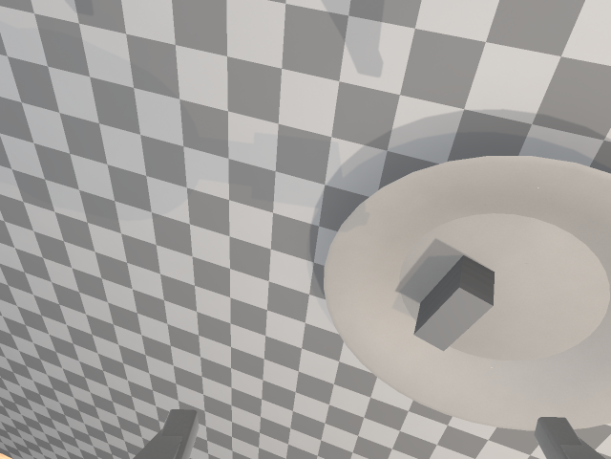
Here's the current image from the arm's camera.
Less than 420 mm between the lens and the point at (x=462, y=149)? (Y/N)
Y.
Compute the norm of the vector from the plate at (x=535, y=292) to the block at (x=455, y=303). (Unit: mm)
45 mm.
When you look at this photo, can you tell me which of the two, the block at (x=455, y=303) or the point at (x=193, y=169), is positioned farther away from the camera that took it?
The point at (x=193, y=169).
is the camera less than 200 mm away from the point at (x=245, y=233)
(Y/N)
N.
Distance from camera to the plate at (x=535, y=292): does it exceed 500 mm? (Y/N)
N.
